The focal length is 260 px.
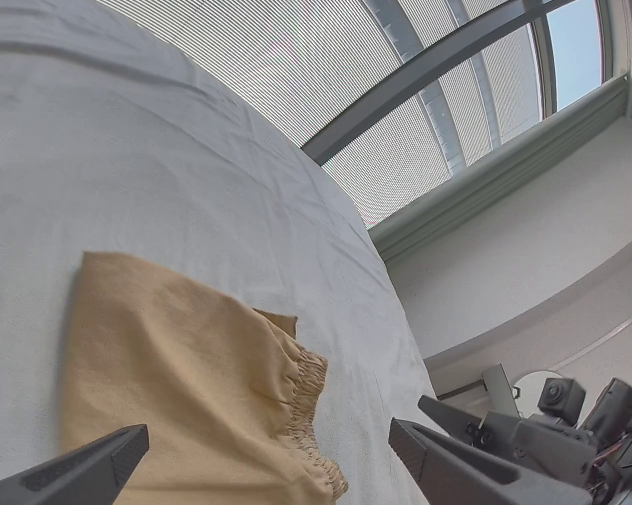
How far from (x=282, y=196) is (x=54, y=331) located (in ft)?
1.733

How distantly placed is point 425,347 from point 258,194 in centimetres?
172.5

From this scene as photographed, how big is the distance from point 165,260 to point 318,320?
0.256 metres

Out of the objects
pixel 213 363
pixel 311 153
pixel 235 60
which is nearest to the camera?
pixel 213 363

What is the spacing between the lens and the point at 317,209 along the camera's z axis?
30.75 inches

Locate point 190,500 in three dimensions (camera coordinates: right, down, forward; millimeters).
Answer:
(-63, 135, 90)

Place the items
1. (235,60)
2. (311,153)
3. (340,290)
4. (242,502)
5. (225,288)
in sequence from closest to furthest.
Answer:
1. (242,502)
2. (225,288)
3. (340,290)
4. (235,60)
5. (311,153)

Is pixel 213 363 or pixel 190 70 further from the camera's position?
pixel 190 70

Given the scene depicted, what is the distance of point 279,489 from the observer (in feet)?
0.414

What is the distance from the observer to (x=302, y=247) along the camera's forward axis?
1.727 feet

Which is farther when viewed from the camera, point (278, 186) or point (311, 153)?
point (311, 153)

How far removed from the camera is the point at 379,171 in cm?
152.6

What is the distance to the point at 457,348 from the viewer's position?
169.1cm

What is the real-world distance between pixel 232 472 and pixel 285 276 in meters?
0.302

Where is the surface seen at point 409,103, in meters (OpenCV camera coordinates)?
(0.490, -0.757, 1.253)

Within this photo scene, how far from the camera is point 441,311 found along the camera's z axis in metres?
1.782

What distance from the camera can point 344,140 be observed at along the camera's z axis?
51.47 inches

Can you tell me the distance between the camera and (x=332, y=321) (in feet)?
1.467

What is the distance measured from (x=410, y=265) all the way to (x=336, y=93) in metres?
1.308

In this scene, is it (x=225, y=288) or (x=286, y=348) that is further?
(x=225, y=288)

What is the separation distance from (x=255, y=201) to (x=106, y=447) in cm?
44.7

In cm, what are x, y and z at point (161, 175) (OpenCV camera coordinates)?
(-18.9, -10.4, 29.0)

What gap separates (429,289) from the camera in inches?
73.50
